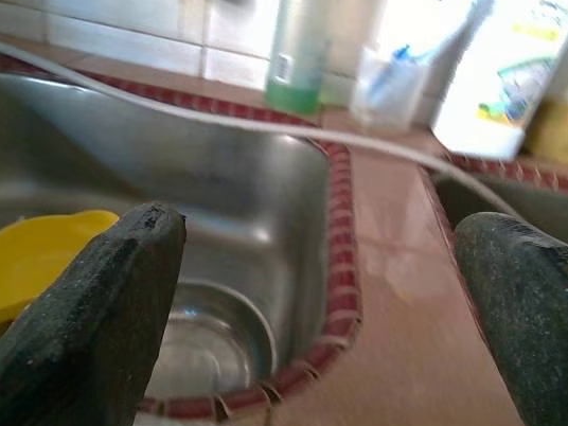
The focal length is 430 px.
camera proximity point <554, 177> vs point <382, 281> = point <382, 281>
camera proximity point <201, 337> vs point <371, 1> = point <201, 337>
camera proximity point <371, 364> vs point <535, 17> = point <371, 364>
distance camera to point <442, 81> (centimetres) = 44
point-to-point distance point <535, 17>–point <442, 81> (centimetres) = 10
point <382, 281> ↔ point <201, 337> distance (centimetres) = 20
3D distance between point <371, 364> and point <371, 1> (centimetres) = 39
